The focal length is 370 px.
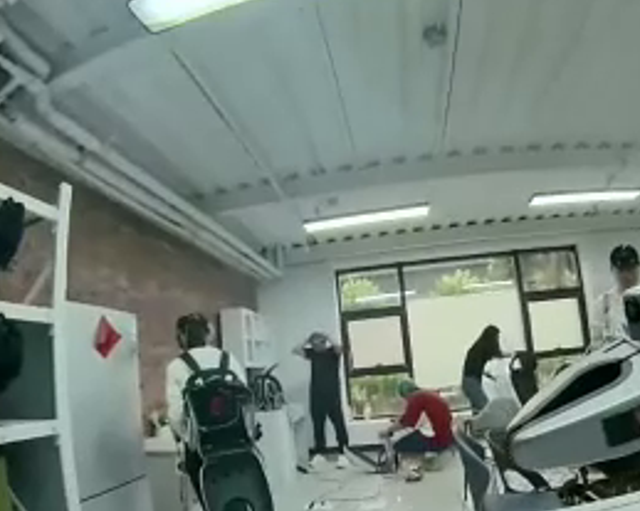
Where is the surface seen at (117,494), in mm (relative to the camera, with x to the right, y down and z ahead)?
(-984, 1086, 1414)

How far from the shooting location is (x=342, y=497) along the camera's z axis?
114.64 inches

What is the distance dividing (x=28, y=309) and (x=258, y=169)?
243.3cm

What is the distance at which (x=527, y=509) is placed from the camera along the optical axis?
1.249m

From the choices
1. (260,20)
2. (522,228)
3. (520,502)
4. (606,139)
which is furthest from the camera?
(522,228)

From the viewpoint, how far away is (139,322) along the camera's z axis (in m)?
2.850

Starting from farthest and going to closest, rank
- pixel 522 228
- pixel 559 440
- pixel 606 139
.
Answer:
pixel 522 228
pixel 606 139
pixel 559 440

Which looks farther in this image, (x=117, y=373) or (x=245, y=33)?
(x=245, y=33)

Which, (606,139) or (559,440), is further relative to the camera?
(606,139)

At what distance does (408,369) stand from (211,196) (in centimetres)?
309.6

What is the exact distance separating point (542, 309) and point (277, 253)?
11.801 ft

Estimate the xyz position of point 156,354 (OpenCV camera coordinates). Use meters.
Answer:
(-1.399, 0.803, 2.970)

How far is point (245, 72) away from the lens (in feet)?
7.428

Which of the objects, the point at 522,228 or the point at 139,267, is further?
the point at 522,228

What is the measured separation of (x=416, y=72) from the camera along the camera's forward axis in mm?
2342

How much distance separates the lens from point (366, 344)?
463.3cm

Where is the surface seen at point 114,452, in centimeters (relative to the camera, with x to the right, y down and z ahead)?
(-99.5, 89.8, 149.2)

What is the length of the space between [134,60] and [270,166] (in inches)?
64.17

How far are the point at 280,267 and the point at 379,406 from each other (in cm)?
225.5

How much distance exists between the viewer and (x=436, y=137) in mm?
3030

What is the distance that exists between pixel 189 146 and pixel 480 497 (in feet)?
9.992

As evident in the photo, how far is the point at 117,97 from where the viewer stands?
2291 millimetres

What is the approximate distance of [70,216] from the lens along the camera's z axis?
2.333m
